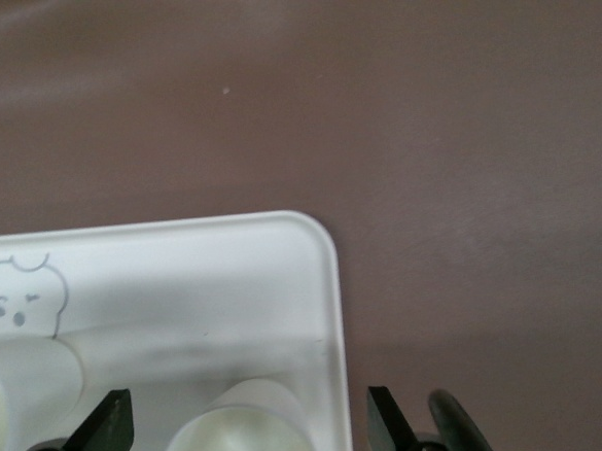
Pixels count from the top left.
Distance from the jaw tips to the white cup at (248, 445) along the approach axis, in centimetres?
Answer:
9
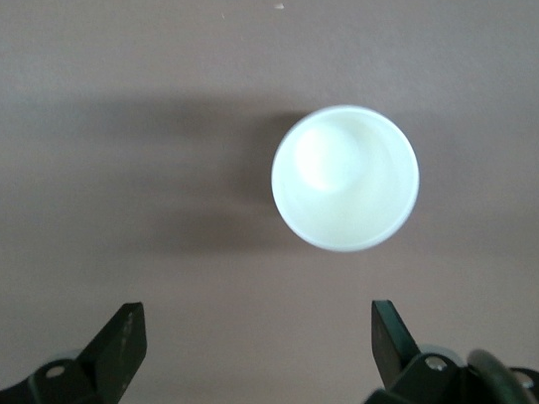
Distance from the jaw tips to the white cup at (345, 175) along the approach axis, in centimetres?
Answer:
11
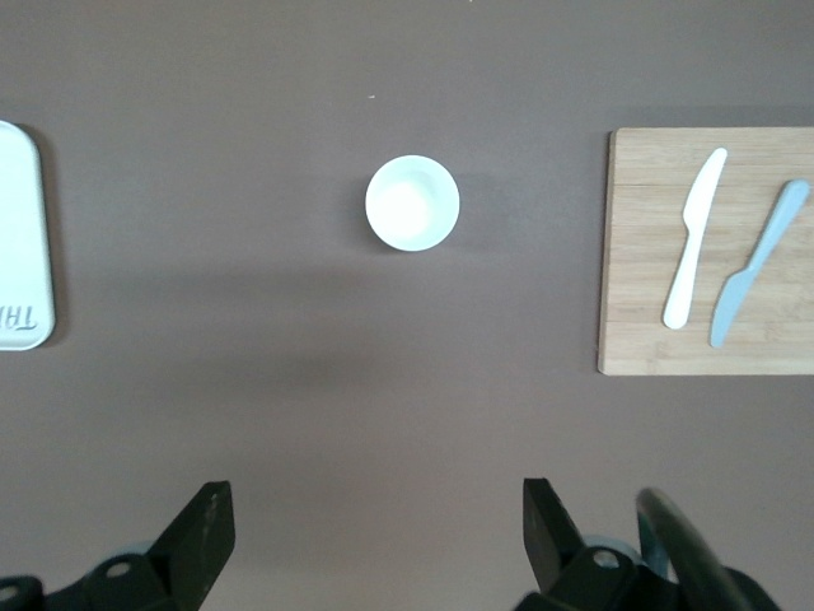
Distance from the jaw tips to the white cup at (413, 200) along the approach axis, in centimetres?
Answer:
32
